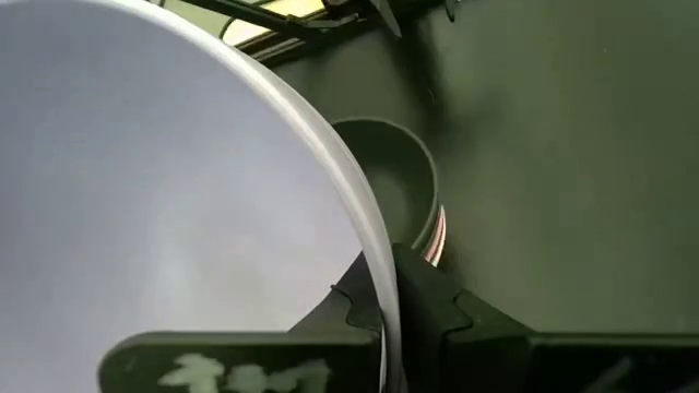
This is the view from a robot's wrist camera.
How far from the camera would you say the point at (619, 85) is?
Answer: about 385 mm
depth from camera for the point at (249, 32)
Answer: about 704 mm
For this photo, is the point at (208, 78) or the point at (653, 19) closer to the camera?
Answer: the point at (208, 78)
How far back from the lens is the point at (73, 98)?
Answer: about 113 mm
